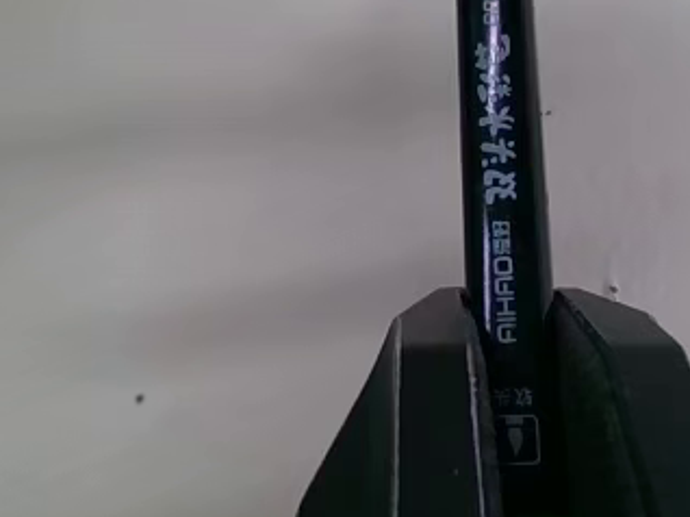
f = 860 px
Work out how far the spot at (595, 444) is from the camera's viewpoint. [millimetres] Seen from the camera, the spot at (595, 444) lies at a depth of 71 millimetres.
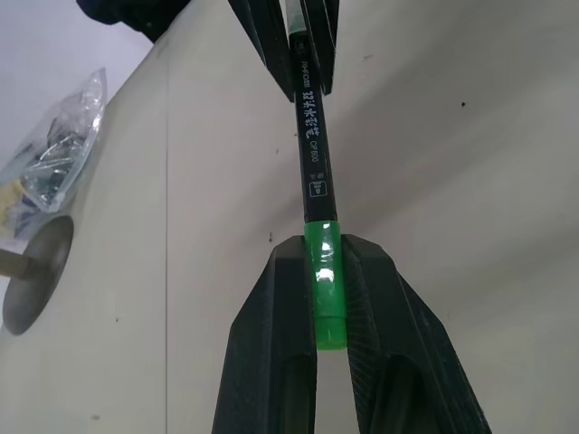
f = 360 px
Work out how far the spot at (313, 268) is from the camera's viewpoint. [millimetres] Seen from the camera, the spot at (313, 268) lies at a depth of 92 millimetres.
